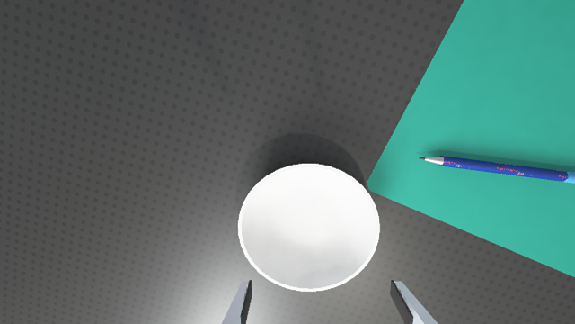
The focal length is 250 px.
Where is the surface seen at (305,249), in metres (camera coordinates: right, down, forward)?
(0.018, 0.092, 0.263)

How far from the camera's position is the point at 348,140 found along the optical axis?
237 millimetres

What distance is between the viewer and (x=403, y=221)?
0.836ft

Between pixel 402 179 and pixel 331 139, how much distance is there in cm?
8.0

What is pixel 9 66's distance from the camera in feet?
0.769

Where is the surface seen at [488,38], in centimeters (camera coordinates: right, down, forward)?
(16.9, -10.4, 21.0)

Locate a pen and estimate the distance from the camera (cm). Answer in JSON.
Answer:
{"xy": [502, 168], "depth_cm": 22.7}

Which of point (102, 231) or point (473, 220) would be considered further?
point (102, 231)

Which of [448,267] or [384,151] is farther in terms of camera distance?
[448,267]

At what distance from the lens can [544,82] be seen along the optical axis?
0.216m

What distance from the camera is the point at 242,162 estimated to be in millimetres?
247

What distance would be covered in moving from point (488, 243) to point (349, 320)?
170 mm

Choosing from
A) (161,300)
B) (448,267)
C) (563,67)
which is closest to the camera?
(563,67)

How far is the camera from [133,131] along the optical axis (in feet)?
0.802

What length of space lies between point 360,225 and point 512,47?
200 mm

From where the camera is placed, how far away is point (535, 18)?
205 millimetres

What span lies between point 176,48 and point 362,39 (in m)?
0.164

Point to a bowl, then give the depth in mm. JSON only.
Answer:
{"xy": [308, 227], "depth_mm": 257}

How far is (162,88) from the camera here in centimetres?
23.3
